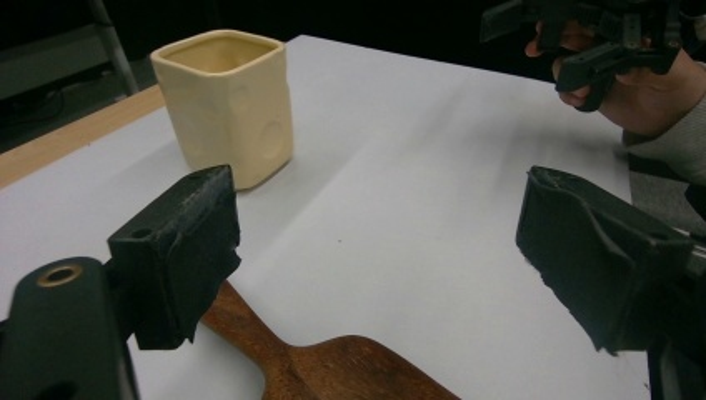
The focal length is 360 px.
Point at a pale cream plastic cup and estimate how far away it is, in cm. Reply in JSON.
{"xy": [232, 92], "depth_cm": 25.6}
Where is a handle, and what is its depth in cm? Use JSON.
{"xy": [232, 319], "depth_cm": 20.3}
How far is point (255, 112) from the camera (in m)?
0.28
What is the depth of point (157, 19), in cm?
154.6
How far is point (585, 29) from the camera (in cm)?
30.9
